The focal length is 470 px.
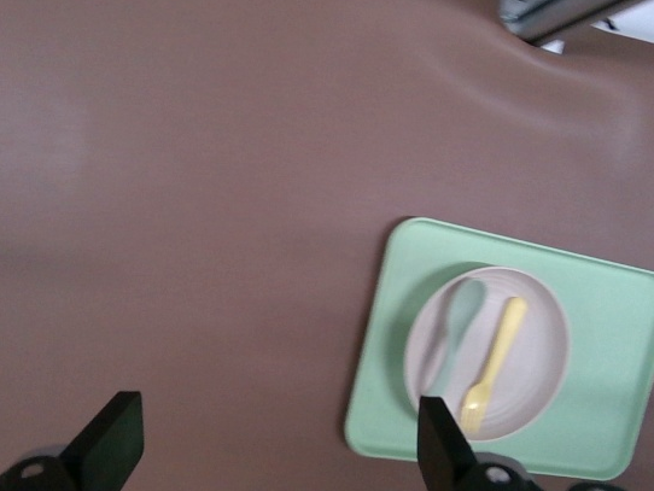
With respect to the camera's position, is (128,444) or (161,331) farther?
(161,331)

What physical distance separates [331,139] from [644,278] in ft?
1.38

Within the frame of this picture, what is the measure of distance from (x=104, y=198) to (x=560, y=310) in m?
0.49

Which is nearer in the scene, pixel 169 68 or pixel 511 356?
pixel 169 68

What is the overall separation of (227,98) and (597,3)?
339 mm

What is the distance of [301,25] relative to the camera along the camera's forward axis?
456 mm

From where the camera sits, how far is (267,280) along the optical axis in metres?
0.47

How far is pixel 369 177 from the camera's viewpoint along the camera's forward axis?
0.49m

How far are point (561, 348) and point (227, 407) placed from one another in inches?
14.83

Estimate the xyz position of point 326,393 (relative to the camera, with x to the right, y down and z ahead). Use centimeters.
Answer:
(-0.1, 15.8, 49.9)

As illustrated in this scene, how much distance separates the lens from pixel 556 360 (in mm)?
538

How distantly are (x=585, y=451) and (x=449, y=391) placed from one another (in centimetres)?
21.8

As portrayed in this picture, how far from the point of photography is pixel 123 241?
435mm

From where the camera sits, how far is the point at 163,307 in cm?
45.0

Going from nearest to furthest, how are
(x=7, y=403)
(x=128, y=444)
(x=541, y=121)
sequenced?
1. (x=128, y=444)
2. (x=7, y=403)
3. (x=541, y=121)

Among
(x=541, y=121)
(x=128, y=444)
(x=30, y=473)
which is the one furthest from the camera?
(x=541, y=121)

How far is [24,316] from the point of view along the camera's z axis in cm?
42.0

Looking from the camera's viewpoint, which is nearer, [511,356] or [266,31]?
[266,31]

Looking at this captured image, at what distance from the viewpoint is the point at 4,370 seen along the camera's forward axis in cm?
42.0

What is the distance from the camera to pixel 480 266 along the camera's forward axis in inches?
20.56

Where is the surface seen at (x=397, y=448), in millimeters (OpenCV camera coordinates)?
(78, 225, 520)

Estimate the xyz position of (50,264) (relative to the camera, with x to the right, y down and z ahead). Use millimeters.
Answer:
(-256, 18, 421)

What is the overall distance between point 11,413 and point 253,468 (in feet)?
0.79
